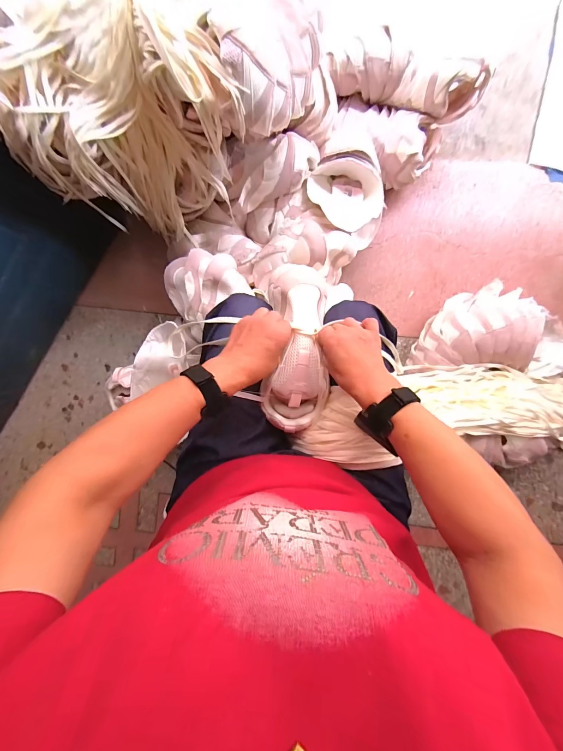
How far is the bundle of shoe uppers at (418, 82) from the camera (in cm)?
68.3
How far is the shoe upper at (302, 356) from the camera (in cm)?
45.9
